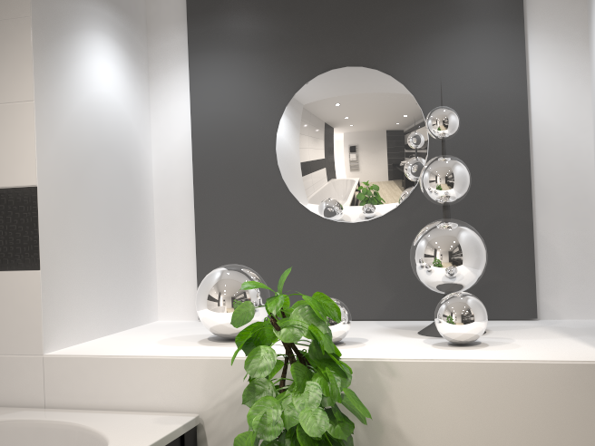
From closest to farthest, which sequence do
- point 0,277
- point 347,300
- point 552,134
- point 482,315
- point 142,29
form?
point 482,315 < point 0,277 < point 552,134 < point 347,300 < point 142,29

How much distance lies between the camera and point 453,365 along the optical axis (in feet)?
7.45

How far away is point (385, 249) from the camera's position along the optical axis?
315cm

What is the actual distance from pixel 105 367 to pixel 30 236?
0.50 meters

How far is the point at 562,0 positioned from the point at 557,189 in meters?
0.70

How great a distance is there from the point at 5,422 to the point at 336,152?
5.01 feet

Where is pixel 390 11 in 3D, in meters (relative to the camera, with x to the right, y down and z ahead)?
(0.36, -0.83, 3.13)

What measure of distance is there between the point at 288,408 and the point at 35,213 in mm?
1145

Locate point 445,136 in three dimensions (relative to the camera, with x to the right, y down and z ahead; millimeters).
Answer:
(506, -296, 2743)

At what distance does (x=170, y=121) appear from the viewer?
343 centimetres

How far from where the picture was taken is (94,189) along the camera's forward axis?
2.99m

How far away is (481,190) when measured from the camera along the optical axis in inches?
120

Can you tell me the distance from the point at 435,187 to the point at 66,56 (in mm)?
1374

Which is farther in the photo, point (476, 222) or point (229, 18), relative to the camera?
point (229, 18)

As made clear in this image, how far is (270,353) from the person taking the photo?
2054 millimetres

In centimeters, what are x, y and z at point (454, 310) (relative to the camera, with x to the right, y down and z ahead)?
(48, 27, 245)

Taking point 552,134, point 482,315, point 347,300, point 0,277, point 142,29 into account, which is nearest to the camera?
point 482,315

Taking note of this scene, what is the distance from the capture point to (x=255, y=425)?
202 centimetres

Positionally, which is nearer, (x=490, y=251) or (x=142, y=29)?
(x=490, y=251)

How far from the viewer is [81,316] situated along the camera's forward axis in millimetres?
2873

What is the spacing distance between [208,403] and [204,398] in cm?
2

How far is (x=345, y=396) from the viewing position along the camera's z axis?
218cm
